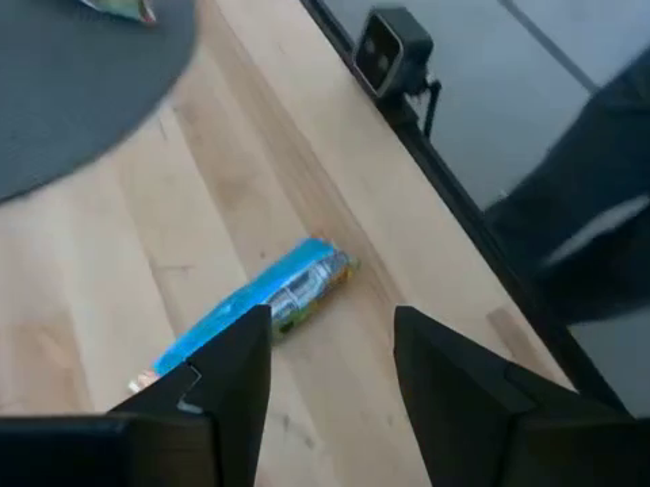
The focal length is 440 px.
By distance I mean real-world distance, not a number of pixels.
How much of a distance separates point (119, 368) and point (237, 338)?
0.487 ft

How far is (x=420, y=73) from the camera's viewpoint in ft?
1.06

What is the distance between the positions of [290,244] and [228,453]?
0.20m

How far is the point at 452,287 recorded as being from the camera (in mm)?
267

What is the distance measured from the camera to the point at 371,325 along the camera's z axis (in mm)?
242

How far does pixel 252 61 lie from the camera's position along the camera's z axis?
1.078 feet

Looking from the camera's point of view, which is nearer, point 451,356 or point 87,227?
point 451,356

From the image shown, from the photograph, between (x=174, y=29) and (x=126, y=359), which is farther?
(x=174, y=29)

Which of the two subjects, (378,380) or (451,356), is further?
(378,380)

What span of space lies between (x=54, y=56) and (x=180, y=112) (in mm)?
99

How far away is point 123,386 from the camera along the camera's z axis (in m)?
0.20

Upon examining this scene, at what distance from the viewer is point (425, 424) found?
86mm

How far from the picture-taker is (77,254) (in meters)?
0.22

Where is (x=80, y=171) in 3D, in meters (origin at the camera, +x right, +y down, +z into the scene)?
(-0.145, -0.043, 0.249)

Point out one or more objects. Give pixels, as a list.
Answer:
- light-blue granola bar [264,300]

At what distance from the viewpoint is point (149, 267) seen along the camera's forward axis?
230 millimetres

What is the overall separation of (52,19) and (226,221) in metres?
0.21

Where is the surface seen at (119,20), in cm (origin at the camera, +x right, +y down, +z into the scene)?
(-15.5, -16.8, 31.9)
